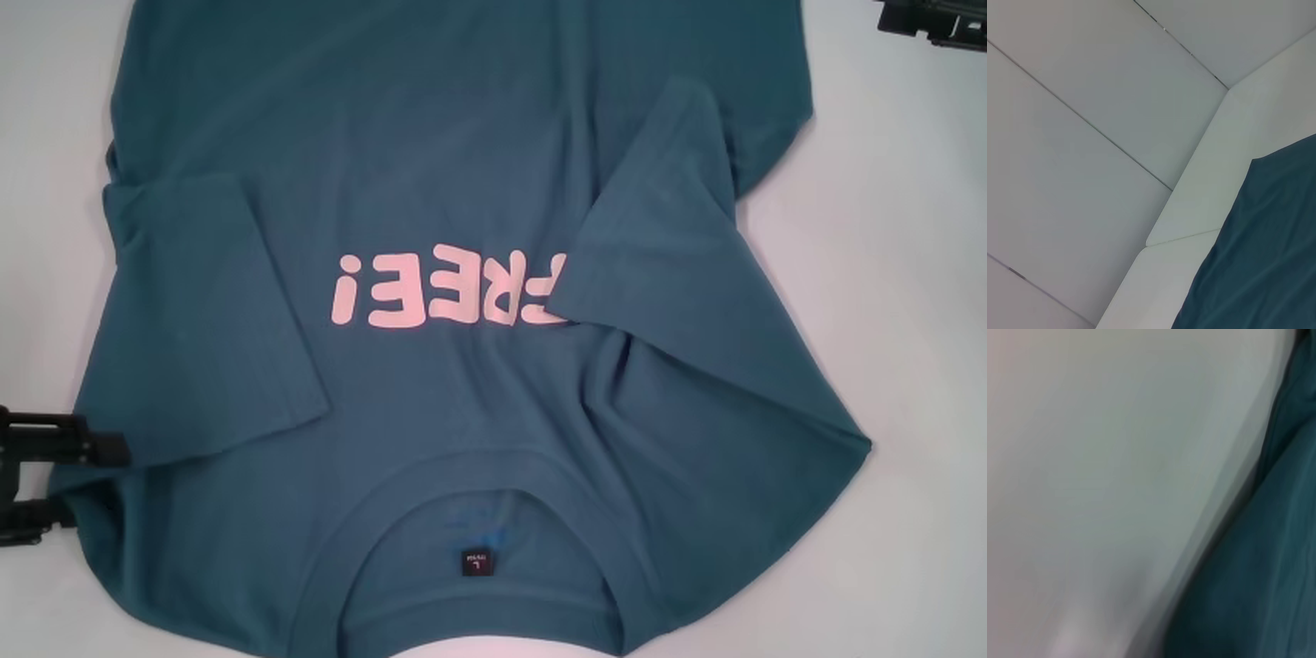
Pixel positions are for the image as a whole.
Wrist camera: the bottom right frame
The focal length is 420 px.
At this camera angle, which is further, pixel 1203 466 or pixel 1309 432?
pixel 1309 432

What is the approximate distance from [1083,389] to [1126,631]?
95mm

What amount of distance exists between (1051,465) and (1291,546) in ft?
0.586

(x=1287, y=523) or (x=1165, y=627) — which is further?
(x=1287, y=523)

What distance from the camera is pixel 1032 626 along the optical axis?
131 mm

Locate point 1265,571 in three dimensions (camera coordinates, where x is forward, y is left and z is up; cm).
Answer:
(20.8, -5.6, -3.9)

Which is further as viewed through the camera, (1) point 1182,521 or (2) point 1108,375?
(1) point 1182,521

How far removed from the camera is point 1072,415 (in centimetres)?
13.1

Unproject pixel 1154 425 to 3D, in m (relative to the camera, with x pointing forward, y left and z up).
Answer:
(0.161, -0.001, 0.026)

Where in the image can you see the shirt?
(1283, 556)

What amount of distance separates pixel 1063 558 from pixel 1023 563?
15mm

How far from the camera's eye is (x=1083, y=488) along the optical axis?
0.139m

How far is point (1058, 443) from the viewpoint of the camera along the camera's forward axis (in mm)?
129

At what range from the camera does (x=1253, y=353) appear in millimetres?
209

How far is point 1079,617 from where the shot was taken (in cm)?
14.6

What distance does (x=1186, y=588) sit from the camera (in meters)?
0.193

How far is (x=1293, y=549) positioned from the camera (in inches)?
10.29

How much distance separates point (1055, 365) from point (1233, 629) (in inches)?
5.52
